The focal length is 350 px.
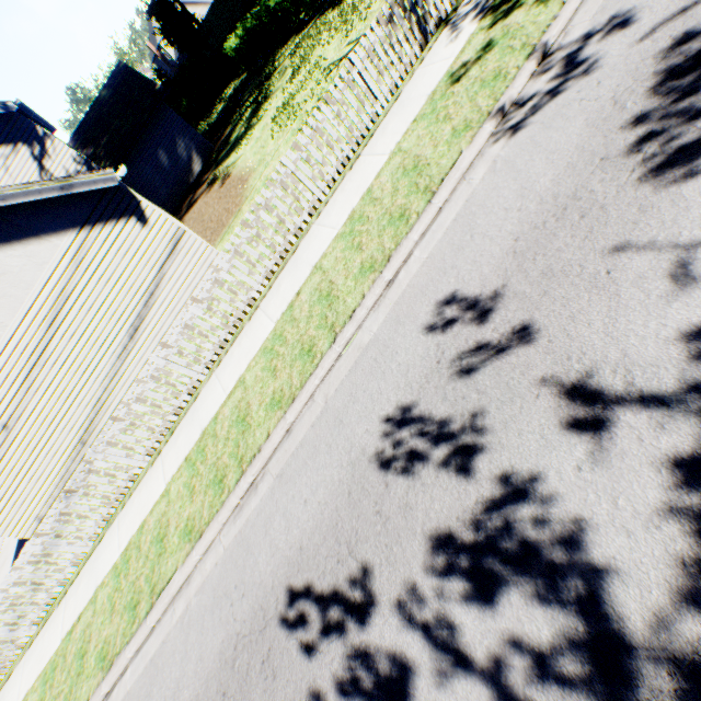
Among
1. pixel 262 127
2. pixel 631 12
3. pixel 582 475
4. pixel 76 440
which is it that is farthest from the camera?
pixel 262 127

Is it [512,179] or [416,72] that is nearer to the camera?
[512,179]

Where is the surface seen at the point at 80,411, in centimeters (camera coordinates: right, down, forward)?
(-757, 170, 983)

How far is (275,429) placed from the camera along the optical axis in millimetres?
5543

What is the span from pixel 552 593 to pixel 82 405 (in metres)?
11.5

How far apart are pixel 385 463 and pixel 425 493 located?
62 cm

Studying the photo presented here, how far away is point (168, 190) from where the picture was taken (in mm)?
21281

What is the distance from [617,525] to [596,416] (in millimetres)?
816

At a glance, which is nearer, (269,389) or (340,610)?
(340,610)

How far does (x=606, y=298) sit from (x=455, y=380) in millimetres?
1608

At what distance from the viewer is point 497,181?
481 cm

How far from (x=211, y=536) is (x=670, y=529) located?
5.66m

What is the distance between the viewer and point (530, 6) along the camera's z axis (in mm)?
5836

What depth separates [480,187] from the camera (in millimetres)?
4980

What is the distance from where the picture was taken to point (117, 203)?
8.47m

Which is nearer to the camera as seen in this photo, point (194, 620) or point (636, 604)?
point (636, 604)

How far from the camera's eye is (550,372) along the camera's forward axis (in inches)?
130

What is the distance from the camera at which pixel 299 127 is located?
11.9m

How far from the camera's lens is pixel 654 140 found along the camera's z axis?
3592 millimetres

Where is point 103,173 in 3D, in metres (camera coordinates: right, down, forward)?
(-5.46, -3.91, 7.75)

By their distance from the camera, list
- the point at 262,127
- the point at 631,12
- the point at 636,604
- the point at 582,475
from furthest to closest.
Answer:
the point at 262,127
the point at 631,12
the point at 582,475
the point at 636,604

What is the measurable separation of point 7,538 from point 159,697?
604 inches

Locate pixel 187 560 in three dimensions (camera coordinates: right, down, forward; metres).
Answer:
(-2.60, 3.36, 5.61)
